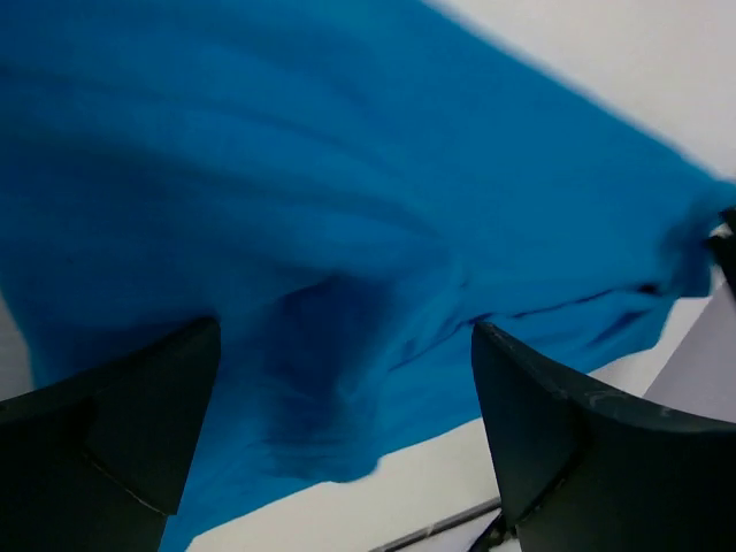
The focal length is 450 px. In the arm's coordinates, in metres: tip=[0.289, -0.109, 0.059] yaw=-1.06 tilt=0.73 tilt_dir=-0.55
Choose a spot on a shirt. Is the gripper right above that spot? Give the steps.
Shirt: pixel (346, 196)
Where the gripper would land: (287, 284)
Gap right in the image ≈ 0.030 m
Gap up in the image ≈ 0.028 m
Image right, in the arm's axes = (cos(yaw), sin(yaw)) = (cos(-1.06), sin(-1.06)) = (0.489, -0.872)
Image up, in the arm's axes = (-sin(yaw), cos(yaw)) = (0.872, 0.489)
Move = gap right * image right + gap up * image up = 0.030 * (0.489, -0.872) + 0.028 * (0.872, 0.489) = (0.039, -0.012) m
New position = tip + move = (0.289, -0.109) + (0.039, -0.012) = (0.328, -0.121) m
Length of the move = sqrt(0.039^2 + (-0.012)^2) = 0.041 m
Lined up (within 0.02 m)? 0.041 >= 0.02, so no
